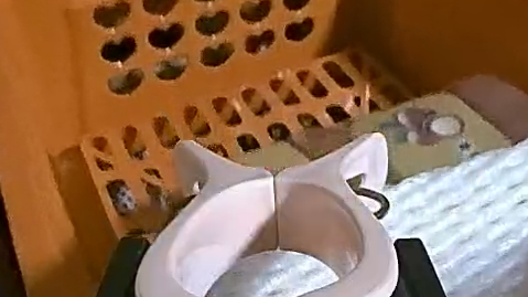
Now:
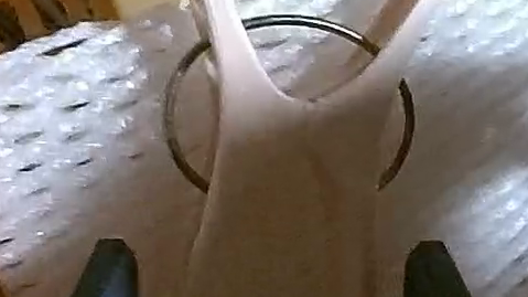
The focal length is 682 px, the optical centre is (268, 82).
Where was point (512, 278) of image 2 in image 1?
out of view
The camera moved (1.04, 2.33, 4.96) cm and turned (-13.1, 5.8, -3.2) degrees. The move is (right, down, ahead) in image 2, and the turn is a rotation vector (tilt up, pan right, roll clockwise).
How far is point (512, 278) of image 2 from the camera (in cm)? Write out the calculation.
Same point in image 1: out of view, so can't triangulate
Depth ≈ 15.4 cm
